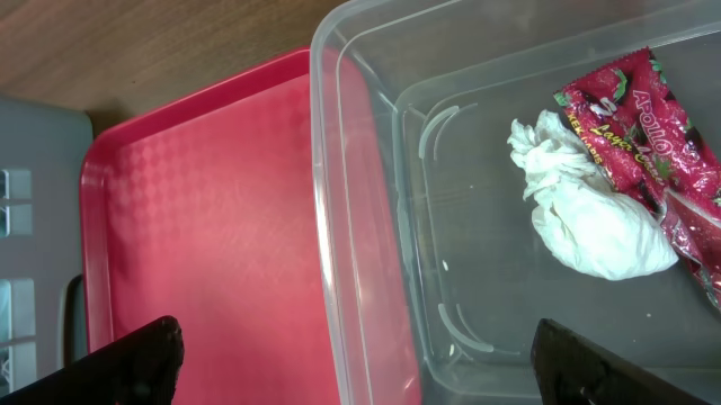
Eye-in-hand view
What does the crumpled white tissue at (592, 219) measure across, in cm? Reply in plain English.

The span of the crumpled white tissue at (592, 219) from edge to edge is 4.0 cm.

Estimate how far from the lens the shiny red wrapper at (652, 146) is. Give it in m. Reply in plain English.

The shiny red wrapper at (652, 146) is at a depth of 0.174 m.

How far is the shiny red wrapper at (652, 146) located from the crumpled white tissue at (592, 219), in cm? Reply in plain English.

The shiny red wrapper at (652, 146) and the crumpled white tissue at (592, 219) are 5.4 cm apart.

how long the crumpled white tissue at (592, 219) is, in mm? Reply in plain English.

Based on the photo, the length of the crumpled white tissue at (592, 219) is estimated at 87 mm.

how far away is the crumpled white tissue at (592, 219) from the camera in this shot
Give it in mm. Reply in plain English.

The camera is separated from the crumpled white tissue at (592, 219) by 159 mm.

